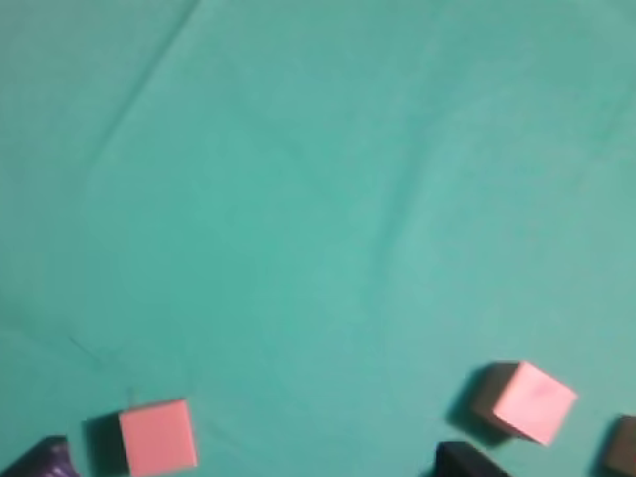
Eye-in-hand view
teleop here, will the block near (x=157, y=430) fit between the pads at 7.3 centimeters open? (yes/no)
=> yes
